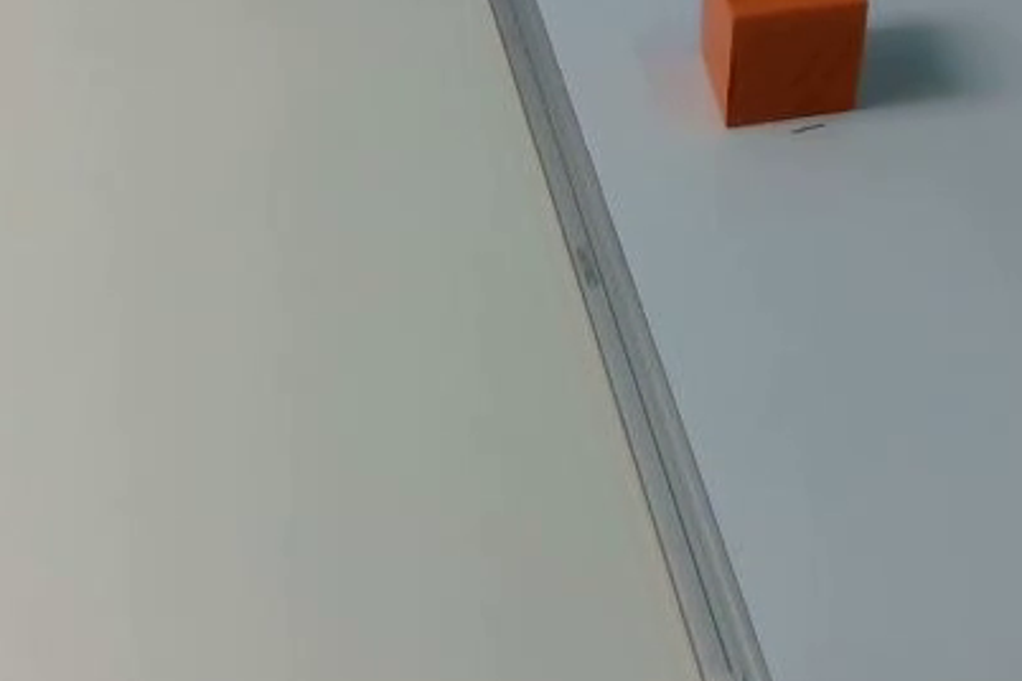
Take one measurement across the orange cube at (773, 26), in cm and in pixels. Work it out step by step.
Actual size ≈ 6.0 cm
Edges: (703, 36), (865, 14)
Size in pixels = √((865 - 703)² + (36 - 14)²) = 163 px
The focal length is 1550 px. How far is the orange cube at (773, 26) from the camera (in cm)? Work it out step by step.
Distance = focal length · actual size / size in pixels = 1550 · 6.0 / 163 = 57.1 cm
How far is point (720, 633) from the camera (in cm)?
45.6
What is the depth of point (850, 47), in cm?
57.9
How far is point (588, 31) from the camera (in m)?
0.654
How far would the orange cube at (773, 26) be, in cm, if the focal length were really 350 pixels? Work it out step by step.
Distance = focal length · actual size / size in pixels = 350 · 6.0 / 163 = 12.9 cm
